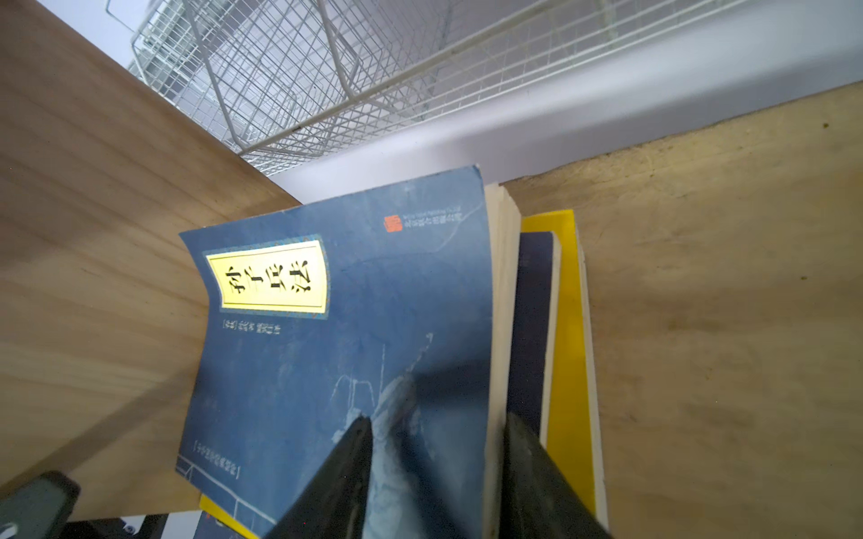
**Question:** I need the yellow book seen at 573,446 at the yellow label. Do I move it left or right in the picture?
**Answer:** Left.

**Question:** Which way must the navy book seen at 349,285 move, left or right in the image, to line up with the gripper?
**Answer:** Right.

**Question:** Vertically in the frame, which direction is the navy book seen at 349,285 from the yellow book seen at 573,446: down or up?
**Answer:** Up.

